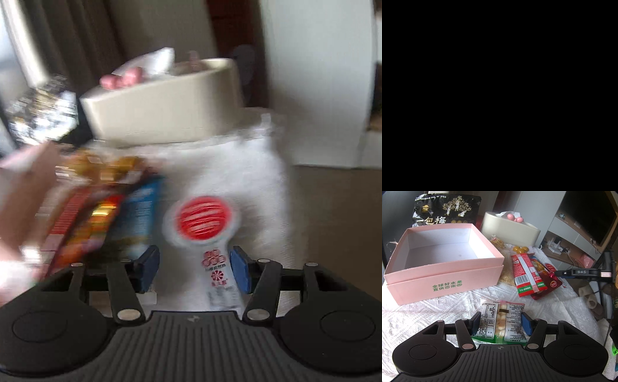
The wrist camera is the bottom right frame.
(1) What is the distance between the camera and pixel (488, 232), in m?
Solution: 0.355
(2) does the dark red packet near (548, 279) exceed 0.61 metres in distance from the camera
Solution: no
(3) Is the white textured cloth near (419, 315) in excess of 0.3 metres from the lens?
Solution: no
